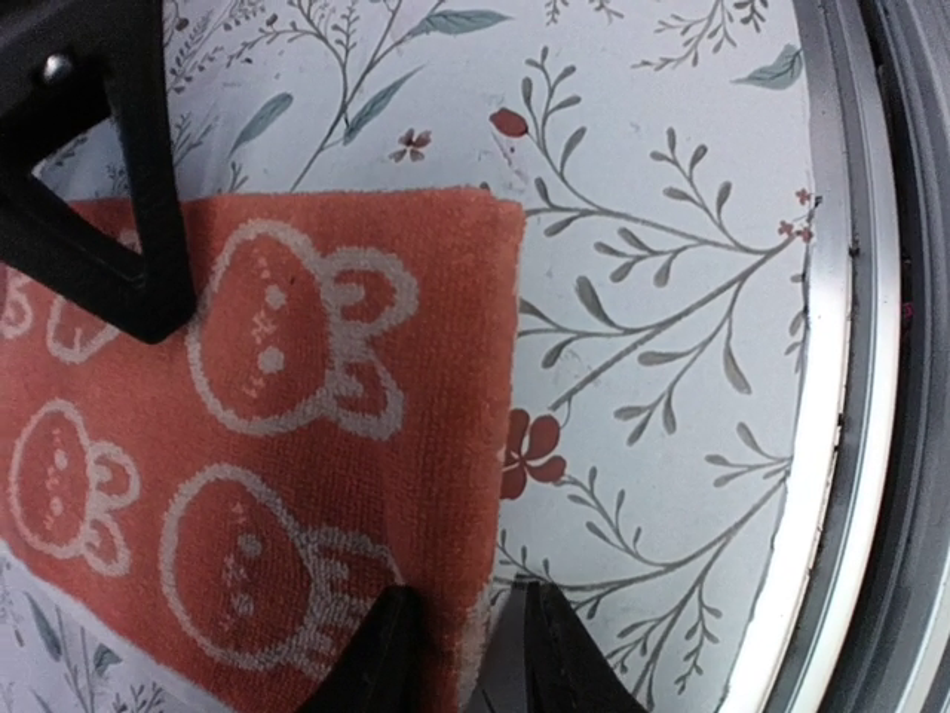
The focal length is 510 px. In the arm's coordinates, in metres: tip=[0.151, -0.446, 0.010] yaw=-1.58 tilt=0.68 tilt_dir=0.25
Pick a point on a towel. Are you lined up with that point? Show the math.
Towel: pixel (223, 486)
Where the gripper would land if lowered straight down: (472, 605)
Error right in the image ≈ -0.059 m
Error up in the image ≈ 0.022 m
Image right, in the arm's axes = (cos(yaw), sin(yaw)) = (cos(-1.58), sin(-1.58)) = (-0.009, -1.000)
Image up, in the arm's axes = (-sin(yaw), cos(yaw)) = (1.000, -0.009)
Move = error right × image right + error up × image up = -0.059 × (-0.009, -1.000) + 0.022 × (1.000, -0.009) = (0.023, 0.059) m
Goal = tip + move = (0.151, -0.446) + (0.023, 0.059) = (0.174, -0.387) m
Distance to move = √(0.023² + 0.059²) = 0.063 m
Lined up (within 0.02 m)? 0.063 ≥ 0.02, so no
